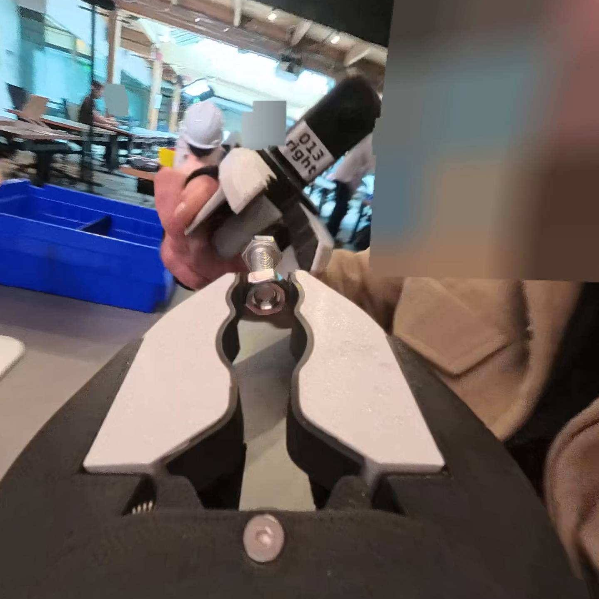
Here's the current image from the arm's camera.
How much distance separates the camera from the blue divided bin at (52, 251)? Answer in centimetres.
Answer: Maybe 39.4 centimetres.
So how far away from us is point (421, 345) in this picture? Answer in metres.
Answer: Point (421, 345) sits about 0.341 metres away.
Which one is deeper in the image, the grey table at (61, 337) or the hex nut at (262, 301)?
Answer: The grey table is the more distant one.
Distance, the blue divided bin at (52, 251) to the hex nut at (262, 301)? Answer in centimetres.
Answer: Just about 40.1 centimetres.
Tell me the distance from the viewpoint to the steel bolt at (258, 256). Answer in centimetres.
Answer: Its depth is about 14.4 centimetres.
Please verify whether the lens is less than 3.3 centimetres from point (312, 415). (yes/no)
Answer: no
